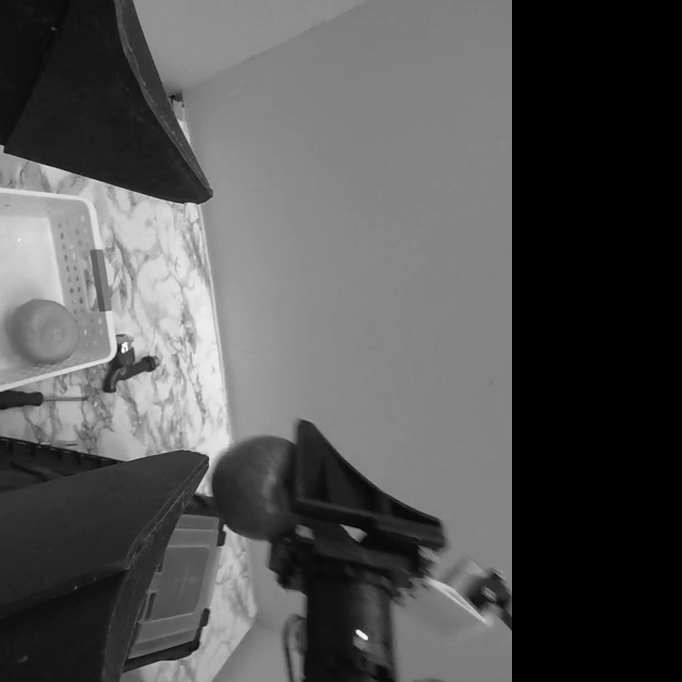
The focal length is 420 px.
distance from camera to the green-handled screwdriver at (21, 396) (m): 0.514
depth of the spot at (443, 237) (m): 0.609
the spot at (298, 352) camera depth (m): 0.784
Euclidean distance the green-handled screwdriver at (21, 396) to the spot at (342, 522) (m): 0.423
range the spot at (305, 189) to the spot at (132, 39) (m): 0.670
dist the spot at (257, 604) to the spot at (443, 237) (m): 0.904
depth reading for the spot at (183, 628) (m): 0.479
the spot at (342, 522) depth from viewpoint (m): 0.273
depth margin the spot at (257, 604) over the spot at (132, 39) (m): 0.904
